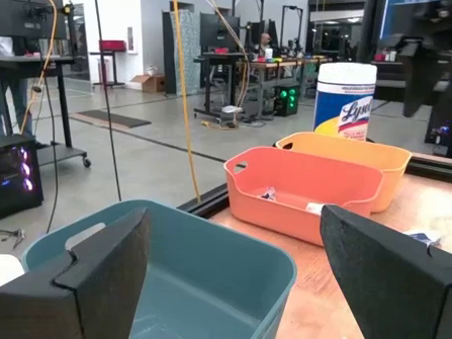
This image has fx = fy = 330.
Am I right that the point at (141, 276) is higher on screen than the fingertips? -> no
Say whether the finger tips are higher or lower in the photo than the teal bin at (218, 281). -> higher
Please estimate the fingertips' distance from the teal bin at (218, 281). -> 229 millimetres
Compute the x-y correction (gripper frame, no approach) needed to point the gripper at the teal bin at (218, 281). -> right 5 millimetres / down 163 millimetres
